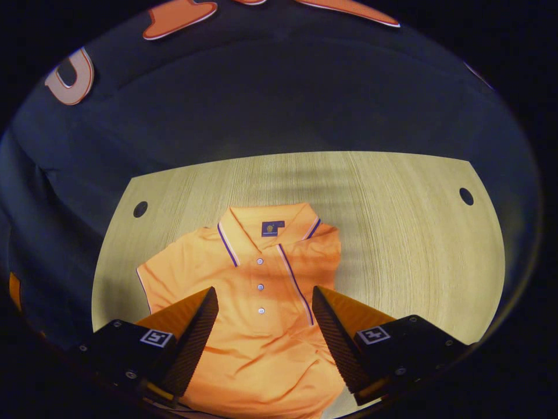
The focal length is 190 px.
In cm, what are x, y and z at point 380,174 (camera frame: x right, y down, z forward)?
(22.2, -8.7, 35.8)

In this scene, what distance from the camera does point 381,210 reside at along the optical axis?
312 millimetres

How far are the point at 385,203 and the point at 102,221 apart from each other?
2.991 ft

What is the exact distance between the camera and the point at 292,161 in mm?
408

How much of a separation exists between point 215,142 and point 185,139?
0.071 meters

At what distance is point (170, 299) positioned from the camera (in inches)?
10.02

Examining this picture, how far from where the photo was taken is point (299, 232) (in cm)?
30.5

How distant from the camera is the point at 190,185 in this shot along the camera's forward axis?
410 millimetres

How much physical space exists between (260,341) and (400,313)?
0.729 ft

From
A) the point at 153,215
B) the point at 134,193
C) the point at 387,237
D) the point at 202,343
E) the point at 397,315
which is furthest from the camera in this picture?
the point at 134,193

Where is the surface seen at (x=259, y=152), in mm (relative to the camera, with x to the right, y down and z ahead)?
(-43, -151, 420)

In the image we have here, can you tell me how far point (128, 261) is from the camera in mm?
308

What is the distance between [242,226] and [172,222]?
166 millimetres

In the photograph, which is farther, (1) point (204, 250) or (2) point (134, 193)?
(2) point (134, 193)

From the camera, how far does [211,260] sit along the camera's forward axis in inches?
11.54

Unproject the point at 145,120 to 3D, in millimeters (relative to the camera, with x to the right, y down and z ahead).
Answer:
(-275, -221, 276)

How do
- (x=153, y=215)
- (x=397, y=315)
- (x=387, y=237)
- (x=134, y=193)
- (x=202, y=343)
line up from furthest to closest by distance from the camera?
(x=134, y=193), (x=153, y=215), (x=387, y=237), (x=397, y=315), (x=202, y=343)

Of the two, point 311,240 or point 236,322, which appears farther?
point 311,240

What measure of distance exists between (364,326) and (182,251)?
0.326m

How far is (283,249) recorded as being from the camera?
0.954 feet

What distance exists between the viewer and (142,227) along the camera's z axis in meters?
0.358

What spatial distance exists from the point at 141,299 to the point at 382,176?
22.72 inches

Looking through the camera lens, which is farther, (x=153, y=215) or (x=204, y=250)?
(x=153, y=215)
